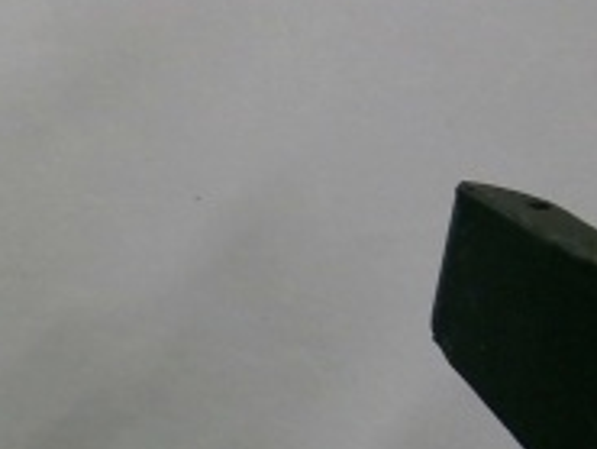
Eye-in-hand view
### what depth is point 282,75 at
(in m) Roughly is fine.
0.20

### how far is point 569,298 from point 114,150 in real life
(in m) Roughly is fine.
0.12

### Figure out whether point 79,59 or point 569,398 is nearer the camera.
point 569,398

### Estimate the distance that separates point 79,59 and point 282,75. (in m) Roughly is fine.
0.05

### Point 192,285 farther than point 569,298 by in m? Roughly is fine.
0.07

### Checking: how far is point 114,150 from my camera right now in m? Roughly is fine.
0.17

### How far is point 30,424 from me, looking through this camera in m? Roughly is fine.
0.14

